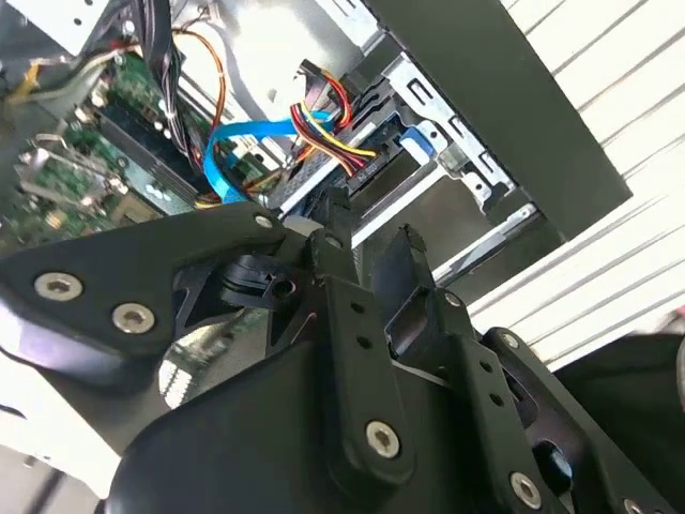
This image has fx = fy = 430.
What's the distance from my viewpoint to the spot at column 173, row 162?

Approximately 33.9 cm

Say the depth of the spot at column 184, row 215.

Approximately 9.5 cm

Estimate the distance between the camera and the spot at column 579, row 155.

Approximately 18.5 cm

The spot at column 182, row 426 or the spot at column 127, row 238, farther from camera?

The spot at column 127, row 238

Check whether the distance from the camera to the spot at column 335, row 236 exceeds 20 cm. (yes/no)

No

Depth estimate for the spot at column 498, row 438, please.

Approximately 7.3 cm

The spot at column 498, row 438 is how far from the spot at column 579, row 155?

Approximately 15.6 cm

